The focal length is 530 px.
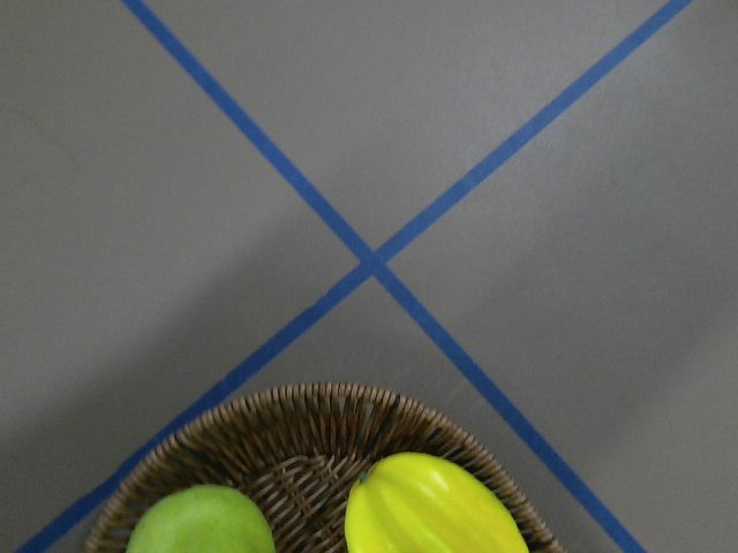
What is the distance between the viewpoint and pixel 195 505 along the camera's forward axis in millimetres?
210

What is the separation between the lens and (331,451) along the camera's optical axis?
26.8 cm

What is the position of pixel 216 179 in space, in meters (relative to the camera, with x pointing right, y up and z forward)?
(-0.085, 0.053, 0.297)

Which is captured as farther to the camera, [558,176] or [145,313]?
[558,176]

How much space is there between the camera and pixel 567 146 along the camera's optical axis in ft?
1.023

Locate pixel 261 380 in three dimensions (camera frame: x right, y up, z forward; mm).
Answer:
(-58, -58, 288)

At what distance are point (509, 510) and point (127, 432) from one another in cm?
19.7

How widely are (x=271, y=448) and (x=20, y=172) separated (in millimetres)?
203

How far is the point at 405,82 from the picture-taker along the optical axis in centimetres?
30.9

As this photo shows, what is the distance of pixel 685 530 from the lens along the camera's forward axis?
295mm

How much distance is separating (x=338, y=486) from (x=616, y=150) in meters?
0.246

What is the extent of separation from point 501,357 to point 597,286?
70mm

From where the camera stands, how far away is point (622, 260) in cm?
30.8

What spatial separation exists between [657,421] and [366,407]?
17.0 cm

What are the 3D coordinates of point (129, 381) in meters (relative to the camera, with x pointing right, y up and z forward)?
(-0.128, -0.057, 0.284)

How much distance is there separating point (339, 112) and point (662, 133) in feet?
0.631

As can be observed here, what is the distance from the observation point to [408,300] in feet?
0.974

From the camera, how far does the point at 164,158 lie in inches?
11.65

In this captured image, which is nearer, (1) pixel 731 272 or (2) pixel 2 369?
(2) pixel 2 369

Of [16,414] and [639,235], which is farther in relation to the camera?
[639,235]

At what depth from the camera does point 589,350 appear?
302 mm
